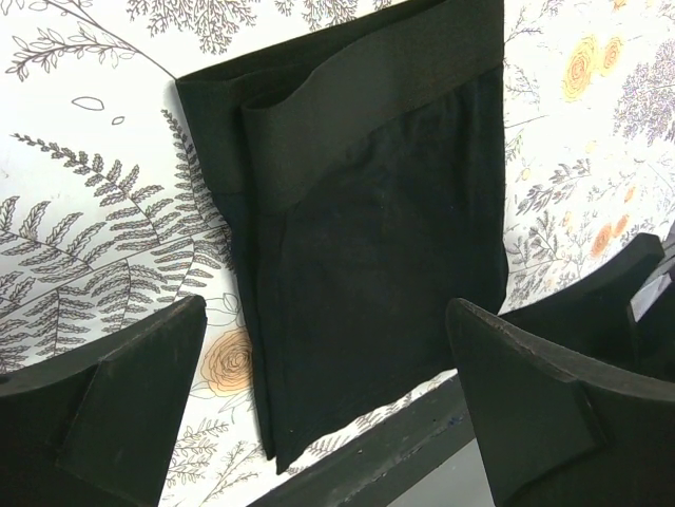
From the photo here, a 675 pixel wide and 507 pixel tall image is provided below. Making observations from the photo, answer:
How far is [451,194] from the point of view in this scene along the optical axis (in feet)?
0.793

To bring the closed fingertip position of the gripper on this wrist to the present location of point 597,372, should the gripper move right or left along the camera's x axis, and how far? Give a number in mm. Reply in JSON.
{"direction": "right", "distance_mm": 55}

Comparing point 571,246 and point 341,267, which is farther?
point 571,246

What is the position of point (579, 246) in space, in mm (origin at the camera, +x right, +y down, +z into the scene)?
(246, -11, 403)

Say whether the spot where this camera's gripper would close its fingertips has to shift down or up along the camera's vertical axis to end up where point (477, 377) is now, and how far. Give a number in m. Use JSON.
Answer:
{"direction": "down", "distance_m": 0.018}

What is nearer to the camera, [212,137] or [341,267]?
[212,137]

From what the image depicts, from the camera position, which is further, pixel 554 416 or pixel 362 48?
pixel 362 48

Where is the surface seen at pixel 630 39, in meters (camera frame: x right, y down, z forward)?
(0.223, -0.161, 0.304)

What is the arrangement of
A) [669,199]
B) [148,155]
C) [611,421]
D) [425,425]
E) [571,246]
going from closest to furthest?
[611,421] < [148,155] < [425,425] < [571,246] < [669,199]

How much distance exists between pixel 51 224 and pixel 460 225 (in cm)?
21.2

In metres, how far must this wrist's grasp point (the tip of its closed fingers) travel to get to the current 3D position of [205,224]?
0.060

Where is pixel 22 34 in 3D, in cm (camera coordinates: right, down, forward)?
(-8.4, -6.1, 11.3)

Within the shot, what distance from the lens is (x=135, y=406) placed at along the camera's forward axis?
0.098m

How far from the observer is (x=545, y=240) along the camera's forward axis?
353 millimetres

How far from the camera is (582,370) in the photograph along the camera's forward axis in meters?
0.082

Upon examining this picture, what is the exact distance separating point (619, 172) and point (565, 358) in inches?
15.31

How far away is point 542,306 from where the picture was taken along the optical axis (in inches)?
10.89

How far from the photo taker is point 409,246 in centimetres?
24.0

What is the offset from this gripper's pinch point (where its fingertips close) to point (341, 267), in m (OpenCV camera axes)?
(0.008, -0.013, 0.069)

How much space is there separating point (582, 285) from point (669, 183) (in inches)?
13.79

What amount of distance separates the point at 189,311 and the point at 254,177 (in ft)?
0.182

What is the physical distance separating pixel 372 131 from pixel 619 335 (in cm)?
20.6

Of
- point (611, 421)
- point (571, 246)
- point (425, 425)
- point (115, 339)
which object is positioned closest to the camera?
point (611, 421)

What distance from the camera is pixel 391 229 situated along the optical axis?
0.225 meters

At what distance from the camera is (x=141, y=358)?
0.101 m

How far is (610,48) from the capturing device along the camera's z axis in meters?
0.292
